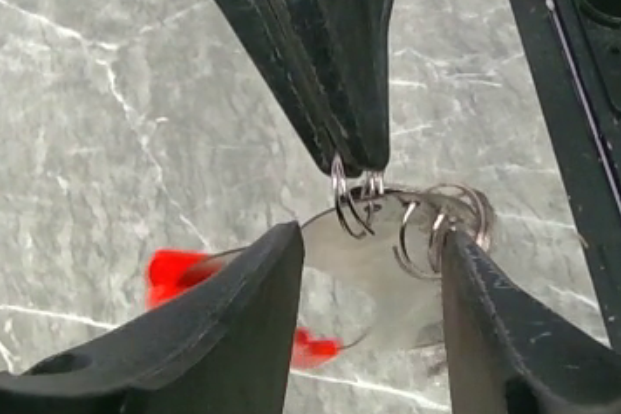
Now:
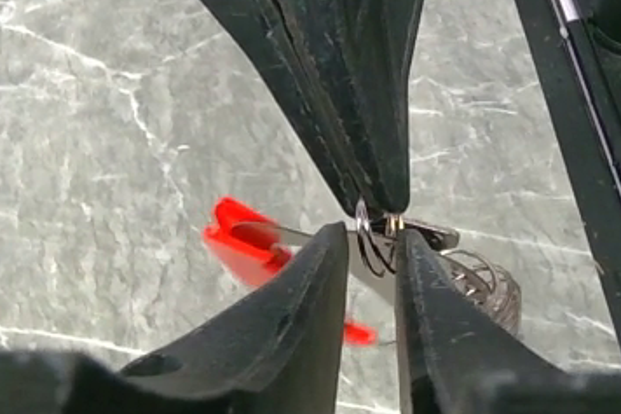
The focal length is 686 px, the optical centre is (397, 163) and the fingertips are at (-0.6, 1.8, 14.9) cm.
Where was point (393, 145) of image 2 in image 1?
[371, 99]
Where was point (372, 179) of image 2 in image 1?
[349, 132]
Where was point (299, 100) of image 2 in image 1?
[269, 46]
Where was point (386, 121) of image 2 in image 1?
[364, 72]
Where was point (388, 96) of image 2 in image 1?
[366, 47]
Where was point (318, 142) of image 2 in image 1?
[290, 93]
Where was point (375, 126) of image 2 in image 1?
[352, 76]
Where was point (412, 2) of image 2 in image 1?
out of view
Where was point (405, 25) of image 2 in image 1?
out of view
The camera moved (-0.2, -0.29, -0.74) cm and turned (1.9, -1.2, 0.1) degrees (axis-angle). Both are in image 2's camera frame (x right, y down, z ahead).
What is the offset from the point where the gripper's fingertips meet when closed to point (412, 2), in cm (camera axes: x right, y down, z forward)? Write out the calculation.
Match in image 1: out of view, so can't triangulate
Depth ≈ 15.4 cm
Right of the camera = (x - centre x) · depth / focal length = (412 - 397) · 15.4 / 686 = 0.3 cm
Down from the camera = (y - centre y) · depth / focal length = (2 - 163) · 15.4 / 686 = -3.6 cm
From the fingertips = (right, down, depth) - fingertips = (0.3, -3.6, 15.4) - (-0.6, 1.8, 14.9) = (0.9, -5.4, 0.5) cm
Would closing now pinch that exact spot? no
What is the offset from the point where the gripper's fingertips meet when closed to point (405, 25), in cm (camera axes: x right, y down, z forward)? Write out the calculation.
Match in image 1: out of view, so can't triangulate
Depth ≈ 15.3 cm
Right of the camera = (x - centre x) · depth / focal length = (405 - 397) · 15.3 / 686 = 0.2 cm
Down from the camera = (y - centre y) · depth / focal length = (25 - 163) · 15.3 / 686 = -3.1 cm
From the fingertips = (right, down, depth) - fingertips = (0.2, -3.1, 15.3) - (-0.6, 1.8, 14.9) = (0.8, -4.9, 0.4) cm
Would closing now pinch that exact spot? no
